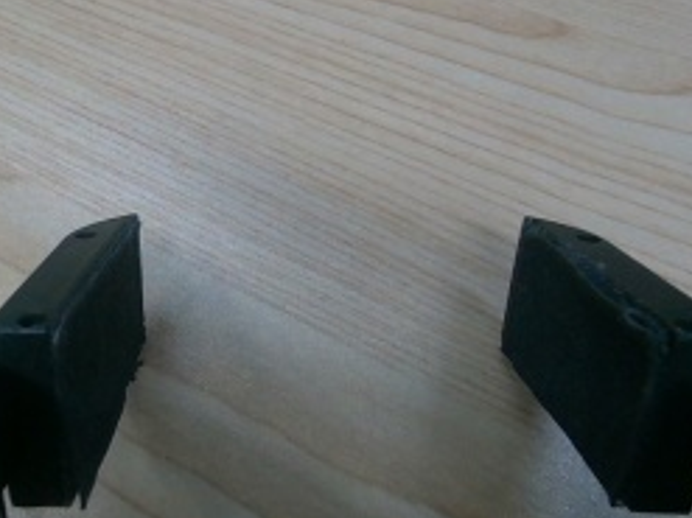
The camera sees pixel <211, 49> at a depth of 13.6 centimeters.
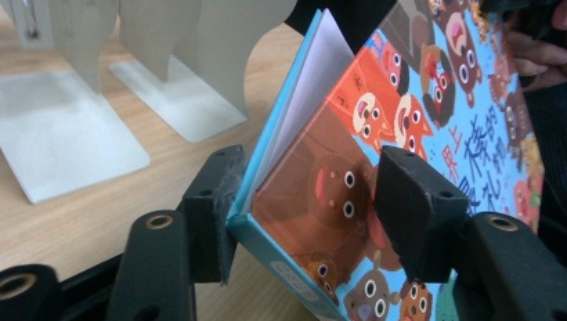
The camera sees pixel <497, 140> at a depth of 22.9 centimeters.
